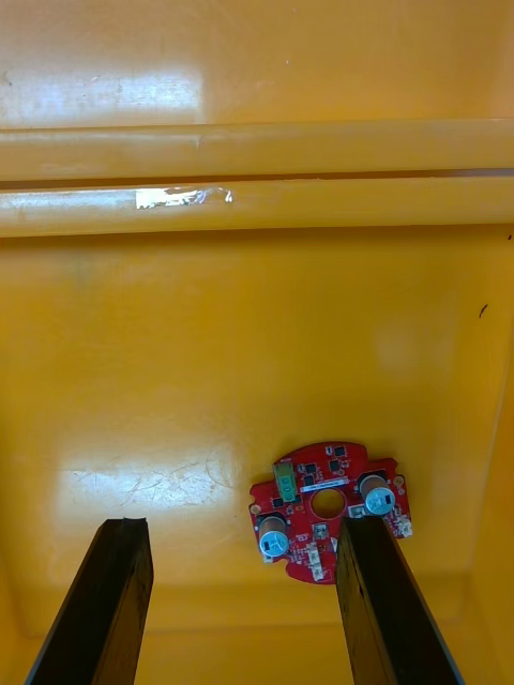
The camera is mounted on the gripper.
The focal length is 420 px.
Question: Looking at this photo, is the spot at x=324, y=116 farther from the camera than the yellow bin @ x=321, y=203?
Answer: yes

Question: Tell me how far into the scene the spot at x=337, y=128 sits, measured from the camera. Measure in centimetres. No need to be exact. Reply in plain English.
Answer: The distance between the lens and the spot at x=337, y=128 is 13 centimetres.

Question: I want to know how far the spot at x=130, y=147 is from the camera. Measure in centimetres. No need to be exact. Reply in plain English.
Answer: The camera sees the spot at x=130, y=147 at a depth of 13 centimetres.

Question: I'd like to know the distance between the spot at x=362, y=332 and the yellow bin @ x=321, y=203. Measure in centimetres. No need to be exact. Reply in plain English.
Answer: Going straight from the spot at x=362, y=332 to the yellow bin @ x=321, y=203 covers 10 centimetres.

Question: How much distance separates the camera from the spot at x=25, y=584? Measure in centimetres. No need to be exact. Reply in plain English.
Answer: The distance between the lens and the spot at x=25, y=584 is 27 centimetres.

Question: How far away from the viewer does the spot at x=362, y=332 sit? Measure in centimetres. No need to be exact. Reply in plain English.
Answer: In this image, the depth of the spot at x=362, y=332 is roughly 22 centimetres.

